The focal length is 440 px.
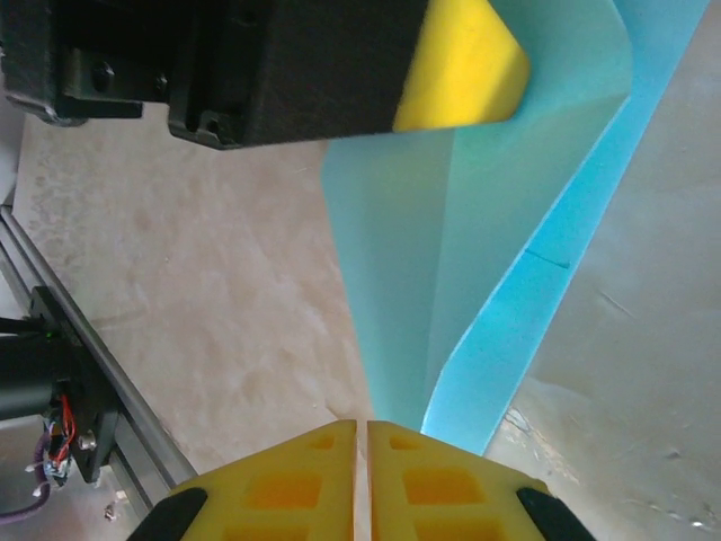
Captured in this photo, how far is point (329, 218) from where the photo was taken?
17.1 cm

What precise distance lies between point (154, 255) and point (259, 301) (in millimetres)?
108

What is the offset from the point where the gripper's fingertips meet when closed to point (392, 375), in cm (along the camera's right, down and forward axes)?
(1.0, -0.2, 5.6)

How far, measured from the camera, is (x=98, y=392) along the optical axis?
0.991 feet

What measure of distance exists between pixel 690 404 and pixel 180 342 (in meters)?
0.227

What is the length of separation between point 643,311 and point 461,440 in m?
0.062

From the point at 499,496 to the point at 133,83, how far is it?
107 millimetres

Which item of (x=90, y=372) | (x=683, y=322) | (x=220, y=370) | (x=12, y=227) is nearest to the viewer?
(x=683, y=322)

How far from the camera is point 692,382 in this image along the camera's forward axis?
96 millimetres

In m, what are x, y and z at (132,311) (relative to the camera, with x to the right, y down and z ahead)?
(-0.149, 0.024, 0.287)

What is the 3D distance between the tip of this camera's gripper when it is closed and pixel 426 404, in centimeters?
5.1

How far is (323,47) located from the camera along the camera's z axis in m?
0.091

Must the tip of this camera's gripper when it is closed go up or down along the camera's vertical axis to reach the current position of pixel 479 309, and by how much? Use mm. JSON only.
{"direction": "up", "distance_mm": 25}

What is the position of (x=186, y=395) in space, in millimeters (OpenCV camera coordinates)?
(-94, 65, 239)

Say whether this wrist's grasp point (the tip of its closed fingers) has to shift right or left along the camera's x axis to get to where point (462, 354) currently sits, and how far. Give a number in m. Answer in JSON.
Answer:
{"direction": "right", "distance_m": 0.030}

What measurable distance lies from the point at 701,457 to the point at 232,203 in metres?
0.196

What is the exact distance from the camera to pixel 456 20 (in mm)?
90

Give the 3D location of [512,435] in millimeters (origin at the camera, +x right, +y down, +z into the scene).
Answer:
(42, 44, 122)

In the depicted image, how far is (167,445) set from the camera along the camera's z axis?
25.2cm

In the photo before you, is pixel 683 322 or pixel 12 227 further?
pixel 12 227

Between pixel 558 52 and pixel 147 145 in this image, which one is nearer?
pixel 558 52

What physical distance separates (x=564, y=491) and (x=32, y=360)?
359mm

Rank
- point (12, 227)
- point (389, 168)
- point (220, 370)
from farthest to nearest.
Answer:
point (12, 227) → point (220, 370) → point (389, 168)

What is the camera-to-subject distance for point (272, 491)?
72 mm

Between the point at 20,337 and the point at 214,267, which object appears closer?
the point at 214,267

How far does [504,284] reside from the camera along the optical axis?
124 mm

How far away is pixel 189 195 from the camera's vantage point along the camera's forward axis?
0.794 feet
